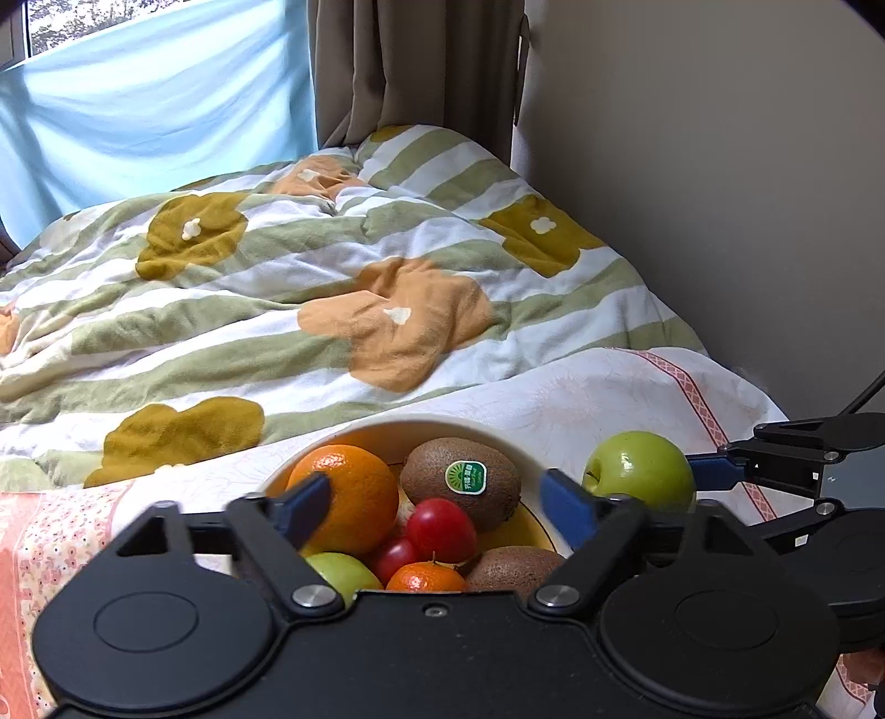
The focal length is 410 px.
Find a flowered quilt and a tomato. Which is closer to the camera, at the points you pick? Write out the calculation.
Flowered quilt: pixel (259, 305), depth ~ 60.3 cm
Tomato: pixel (441, 530), depth ~ 18.0 cm
Depths: 18.0 < 60.3
Answer: tomato
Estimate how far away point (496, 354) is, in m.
0.57
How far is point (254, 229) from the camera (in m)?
0.64
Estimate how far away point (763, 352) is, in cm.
63.2
